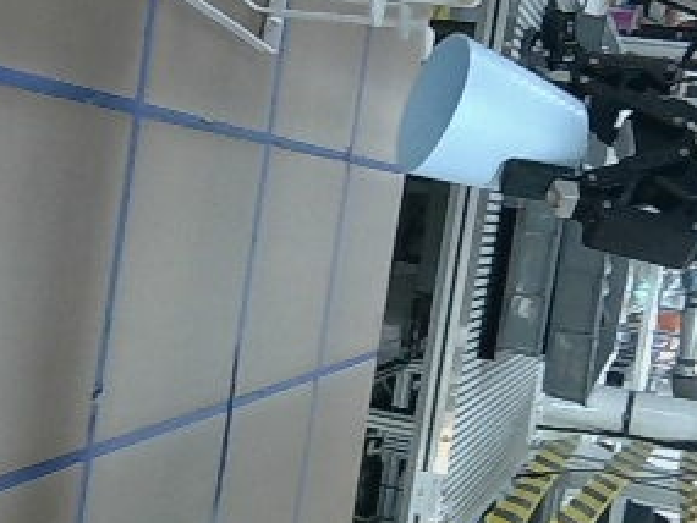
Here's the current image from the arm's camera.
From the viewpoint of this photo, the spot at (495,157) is 23.6 inches away.
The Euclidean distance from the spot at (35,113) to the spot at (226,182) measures 11.6 inches.
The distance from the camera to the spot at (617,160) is 23.9 inches.
